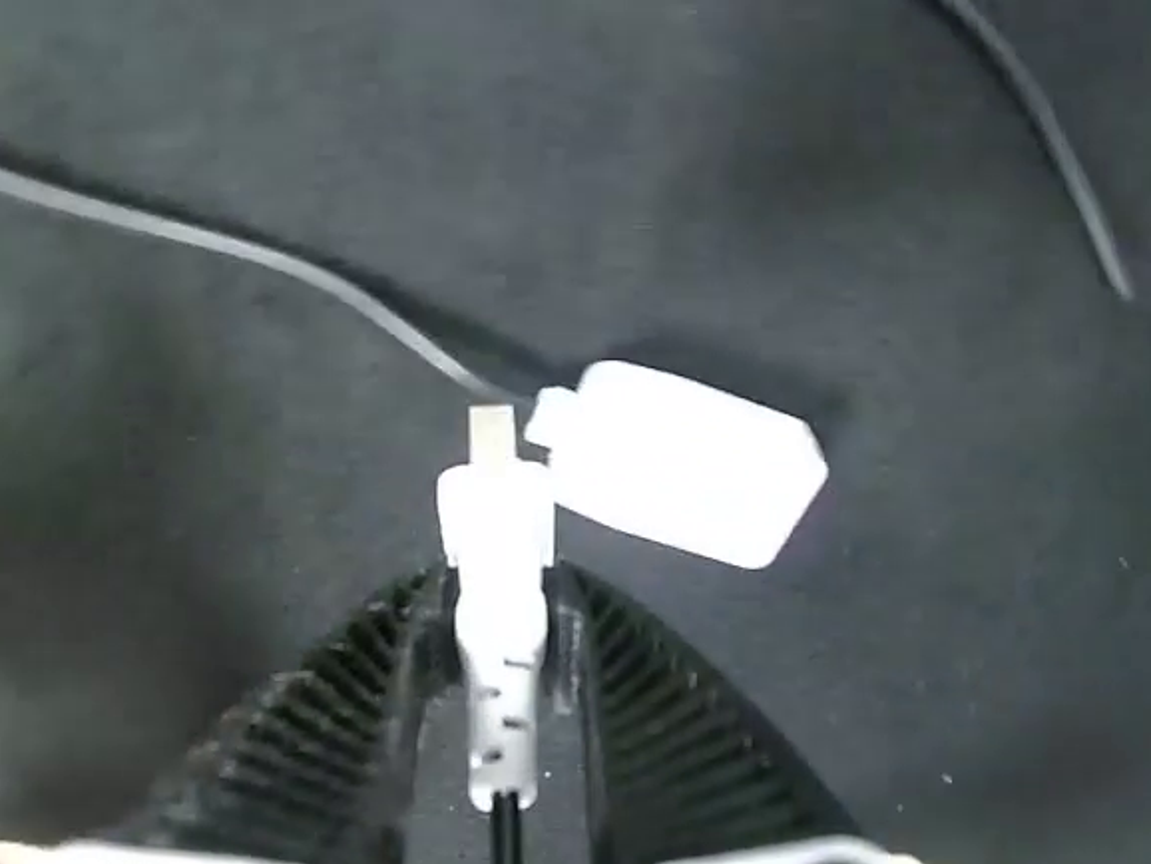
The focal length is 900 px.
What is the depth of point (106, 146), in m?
0.168
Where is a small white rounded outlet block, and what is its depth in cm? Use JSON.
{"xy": [688, 464], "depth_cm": 17.8}
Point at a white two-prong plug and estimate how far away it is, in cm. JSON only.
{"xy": [494, 522], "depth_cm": 11.7}
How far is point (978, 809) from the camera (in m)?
0.251
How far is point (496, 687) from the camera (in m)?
0.121
